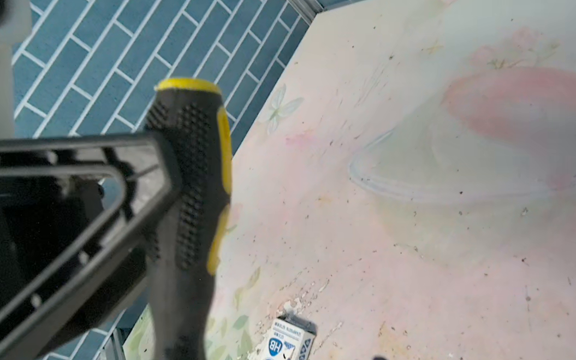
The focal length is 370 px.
(1) What is the Euclidean distance between the surface at (109, 123) and the handle at (191, 193), in inches?
Solution: My estimate is 24.3 inches.
(2) What depth would a depth sensor at the camera report for the surface at (532, 75), in inches?
Solution: I'd estimate 14.0 inches.
(3) So how much further back is the surface at (109, 123) than the handle at (191, 193), then, in inches?
Solution: 21.0 inches.
